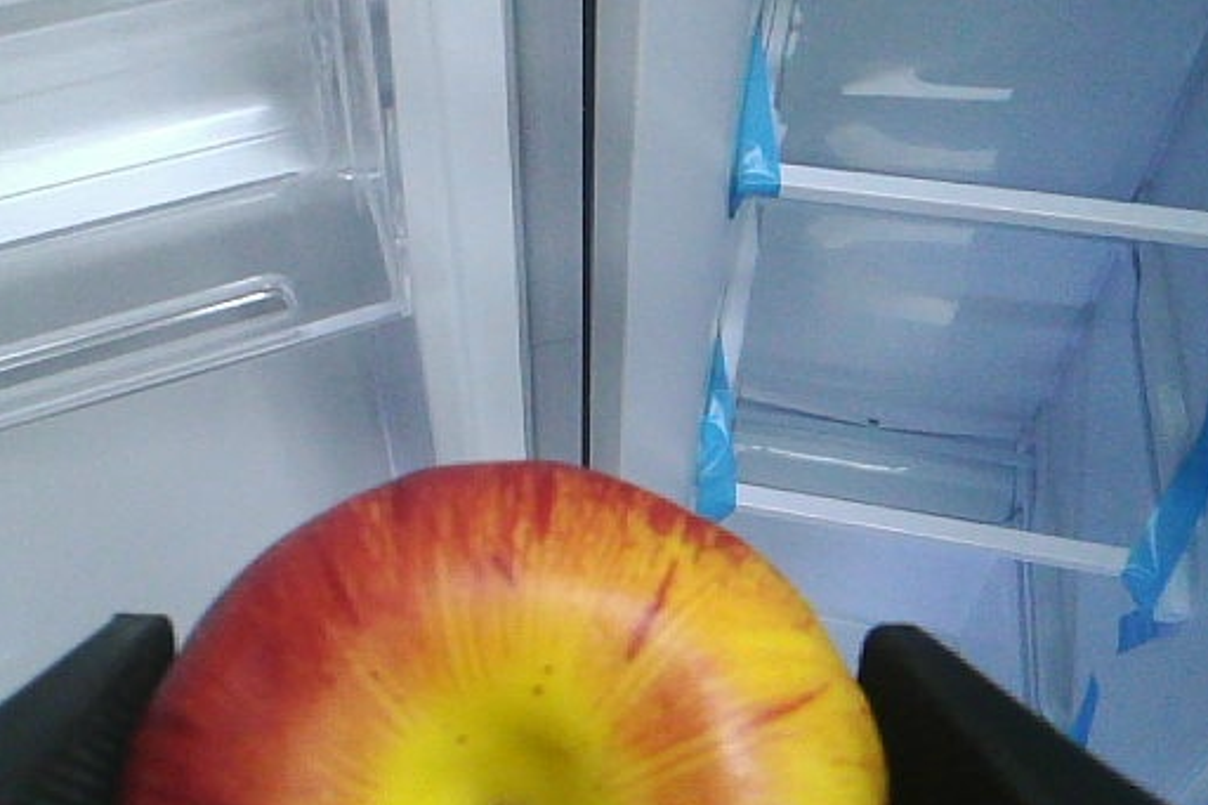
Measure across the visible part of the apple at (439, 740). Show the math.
Physical size ≈ 6.3 cm
Opposite edges: (135, 740), (876, 740)
Size in the image = 876 - 135 = 741 px
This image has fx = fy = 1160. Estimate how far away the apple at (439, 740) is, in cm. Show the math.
Depth = focal length · physical size / size in the image = 1160 · 6.3 / 741 = 9.9 cm
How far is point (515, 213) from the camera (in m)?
0.343
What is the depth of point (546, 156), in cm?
35.3
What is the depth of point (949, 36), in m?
0.859
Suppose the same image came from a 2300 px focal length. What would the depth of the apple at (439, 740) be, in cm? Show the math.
Depth = focal length · physical size / size in the image = 2300 · 6.3 / 741 = 19.6 cm
